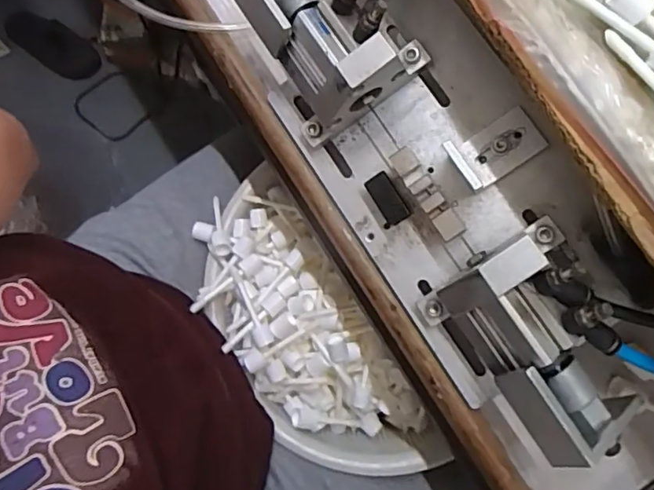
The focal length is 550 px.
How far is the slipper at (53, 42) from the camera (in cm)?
120.6
